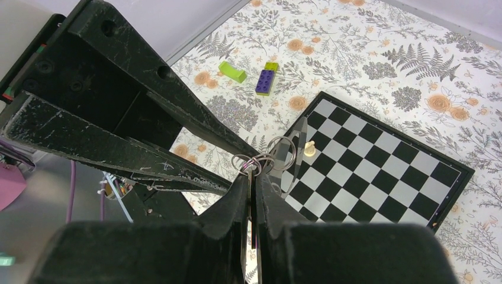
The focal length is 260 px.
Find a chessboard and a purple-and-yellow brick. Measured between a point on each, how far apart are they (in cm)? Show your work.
Chessboard: at (375, 177), depth ~ 46.8 cm
Purple-and-yellow brick: at (264, 86), depth ~ 62.0 cm
Gap across the image ~ 28.3 cm
Depth gap = 62.0 - 46.8 = 15.2 cm
Total distance = sqrt(gap across the image**2 + depth gap**2) = sqrt(28.3**2 + 15.2**2) = 32.1 cm
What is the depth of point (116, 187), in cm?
62.3
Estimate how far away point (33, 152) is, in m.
0.738
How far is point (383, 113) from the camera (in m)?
0.537
